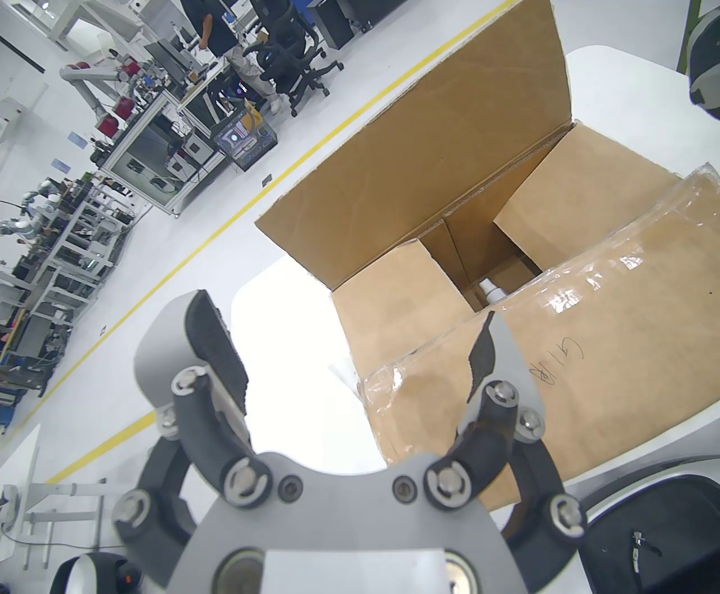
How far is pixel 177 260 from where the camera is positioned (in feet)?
8.919

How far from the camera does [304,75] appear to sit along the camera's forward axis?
8.453ft

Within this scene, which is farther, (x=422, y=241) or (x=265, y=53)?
(x=265, y=53)

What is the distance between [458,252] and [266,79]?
3252 millimetres

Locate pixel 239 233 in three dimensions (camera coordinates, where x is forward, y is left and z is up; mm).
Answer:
(2246, 933, 560)

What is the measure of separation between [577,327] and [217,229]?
9.240 feet

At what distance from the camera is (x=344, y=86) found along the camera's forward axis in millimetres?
2422

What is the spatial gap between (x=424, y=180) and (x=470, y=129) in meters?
0.057

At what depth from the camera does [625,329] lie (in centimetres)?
16.4

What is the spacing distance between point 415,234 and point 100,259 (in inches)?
208.14

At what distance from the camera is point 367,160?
233 millimetres

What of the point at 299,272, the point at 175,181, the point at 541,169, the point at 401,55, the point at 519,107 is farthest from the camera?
the point at 175,181

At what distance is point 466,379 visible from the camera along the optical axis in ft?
0.659

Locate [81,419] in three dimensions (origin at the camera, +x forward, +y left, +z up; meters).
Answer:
(2.383, 2.584, -1.155)

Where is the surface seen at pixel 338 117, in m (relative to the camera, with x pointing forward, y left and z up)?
(2.200, 0.093, 1.525)

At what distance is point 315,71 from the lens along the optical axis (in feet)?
8.523

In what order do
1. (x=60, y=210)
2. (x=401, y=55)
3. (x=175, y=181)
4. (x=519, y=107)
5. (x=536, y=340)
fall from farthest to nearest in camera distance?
(x=60, y=210) > (x=175, y=181) > (x=401, y=55) > (x=519, y=107) > (x=536, y=340)

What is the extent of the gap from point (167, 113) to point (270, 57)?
1632 mm

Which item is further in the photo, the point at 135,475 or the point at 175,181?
the point at 175,181

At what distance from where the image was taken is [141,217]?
4.378 m

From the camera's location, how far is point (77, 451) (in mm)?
2167

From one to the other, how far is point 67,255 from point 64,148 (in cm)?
250.7

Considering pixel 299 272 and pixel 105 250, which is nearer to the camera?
pixel 299 272
